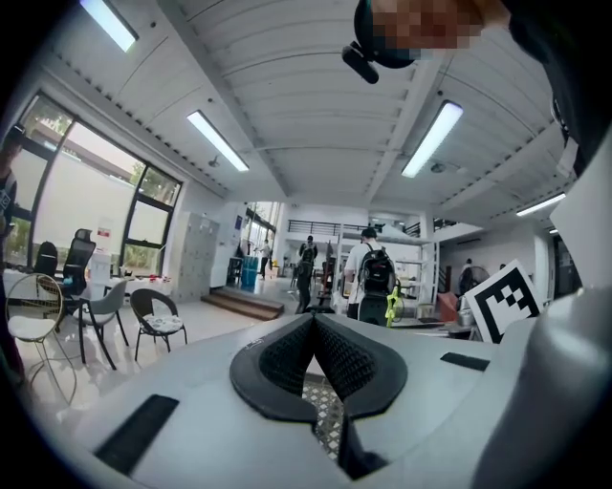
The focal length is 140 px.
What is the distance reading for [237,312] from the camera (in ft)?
8.169

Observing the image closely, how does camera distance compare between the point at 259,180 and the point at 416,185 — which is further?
the point at 259,180

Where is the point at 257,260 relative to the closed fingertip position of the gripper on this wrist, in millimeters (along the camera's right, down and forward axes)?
(-1580, 436, 4109)

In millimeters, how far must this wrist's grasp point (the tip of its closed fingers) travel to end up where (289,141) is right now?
2349

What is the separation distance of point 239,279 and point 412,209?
5.215 m

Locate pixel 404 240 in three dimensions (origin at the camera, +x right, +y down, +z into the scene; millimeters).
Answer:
(1914, -81, 2633)

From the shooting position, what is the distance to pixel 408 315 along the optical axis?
8.566 feet

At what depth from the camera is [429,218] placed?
2.776 m

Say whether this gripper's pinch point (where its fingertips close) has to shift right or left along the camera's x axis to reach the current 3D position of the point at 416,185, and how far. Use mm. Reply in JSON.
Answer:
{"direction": "right", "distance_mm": 2098}

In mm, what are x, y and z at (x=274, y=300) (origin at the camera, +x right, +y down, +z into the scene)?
(-794, 1292, 3138)

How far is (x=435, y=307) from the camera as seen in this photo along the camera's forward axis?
2146 mm

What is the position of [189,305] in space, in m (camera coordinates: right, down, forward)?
(-2.339, 1.196, 2.223)

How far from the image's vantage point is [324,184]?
9.717 feet

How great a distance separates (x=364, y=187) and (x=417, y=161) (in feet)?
4.788

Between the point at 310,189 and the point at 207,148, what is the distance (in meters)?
2.239

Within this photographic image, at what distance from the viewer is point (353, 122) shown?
1402 mm

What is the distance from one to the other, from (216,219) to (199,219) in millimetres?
1031

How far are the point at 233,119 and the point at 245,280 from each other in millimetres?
3830

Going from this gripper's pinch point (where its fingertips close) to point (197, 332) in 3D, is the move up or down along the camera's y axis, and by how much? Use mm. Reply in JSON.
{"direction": "down", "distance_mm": 1172}

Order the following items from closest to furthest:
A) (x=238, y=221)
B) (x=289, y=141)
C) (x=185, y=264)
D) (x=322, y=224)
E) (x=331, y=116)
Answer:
(x=331, y=116) < (x=289, y=141) < (x=185, y=264) < (x=238, y=221) < (x=322, y=224)

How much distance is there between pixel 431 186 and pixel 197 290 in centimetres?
527.6

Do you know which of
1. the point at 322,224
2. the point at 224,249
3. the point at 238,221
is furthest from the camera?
the point at 322,224

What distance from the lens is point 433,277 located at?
267.4 centimetres

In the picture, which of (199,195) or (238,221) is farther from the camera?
(238,221)

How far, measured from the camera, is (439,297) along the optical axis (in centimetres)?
210.8

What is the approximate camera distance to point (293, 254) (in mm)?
6140
